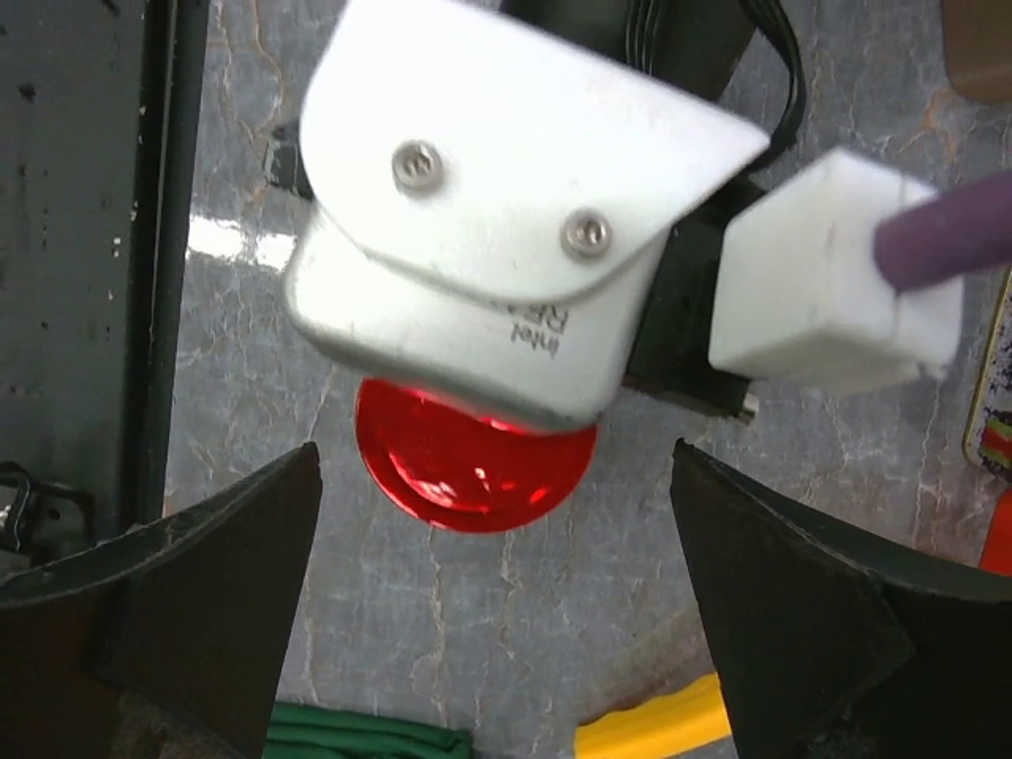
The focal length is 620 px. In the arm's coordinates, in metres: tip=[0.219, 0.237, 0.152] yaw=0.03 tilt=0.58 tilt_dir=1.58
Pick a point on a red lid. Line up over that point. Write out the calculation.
Red lid: at (462, 473)
Going straight down, the gripper lands at: (495, 450)
Offset right in the picture ≈ -0.008 m
Offset up in the picture ≈ -0.007 m
Picture right, in the arm's axes = (cos(yaw), sin(yaw)) = (cos(0.03), sin(0.03)) = (1.000, 0.030)
Picture up, in the arm's axes = (-sin(yaw), cos(yaw)) = (-0.030, 1.000)
Move = offset right × picture right + offset up × picture up = -0.008 × (1.000, 0.030) + (-0.007) × (-0.030, 1.000) = (-0.008, -0.007) m
Target = tip + move = (0.219, 0.237) + (-0.008, -0.007) = (0.211, 0.230) m
Length of the move = √((-0.008)² + (-0.007)²) = 0.011 m
Lined up already (within 0.02 m)? 0.011 < 0.02, so yes
